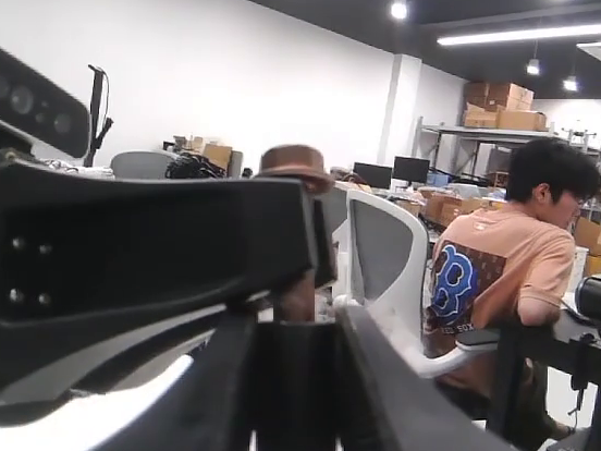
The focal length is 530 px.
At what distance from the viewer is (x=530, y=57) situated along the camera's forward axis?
6.09 meters

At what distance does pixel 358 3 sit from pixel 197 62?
1954 millimetres

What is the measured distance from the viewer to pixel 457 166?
6552 mm

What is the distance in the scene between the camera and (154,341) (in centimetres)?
12.7

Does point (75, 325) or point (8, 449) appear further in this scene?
point (8, 449)

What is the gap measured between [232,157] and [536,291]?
3.81 m

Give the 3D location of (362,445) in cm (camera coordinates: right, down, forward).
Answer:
(1.0, 3.6, 9.0)

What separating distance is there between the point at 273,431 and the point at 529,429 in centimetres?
217.8

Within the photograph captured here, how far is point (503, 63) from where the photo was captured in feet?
20.62

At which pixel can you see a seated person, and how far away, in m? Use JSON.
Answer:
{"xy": [504, 273], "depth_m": 1.491}

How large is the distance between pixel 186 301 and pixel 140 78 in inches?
191.76

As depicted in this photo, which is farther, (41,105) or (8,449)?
(8,449)

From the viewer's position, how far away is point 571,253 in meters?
1.48

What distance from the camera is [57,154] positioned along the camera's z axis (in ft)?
0.65

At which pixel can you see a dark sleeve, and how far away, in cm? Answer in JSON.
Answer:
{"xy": [297, 388], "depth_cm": 10.4}

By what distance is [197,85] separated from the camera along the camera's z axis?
491.2cm

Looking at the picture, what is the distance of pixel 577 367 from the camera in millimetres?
1271

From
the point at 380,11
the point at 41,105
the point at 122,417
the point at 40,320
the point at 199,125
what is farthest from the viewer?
the point at 380,11

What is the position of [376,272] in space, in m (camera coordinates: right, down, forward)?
(0.246, 0.153, 1.757)
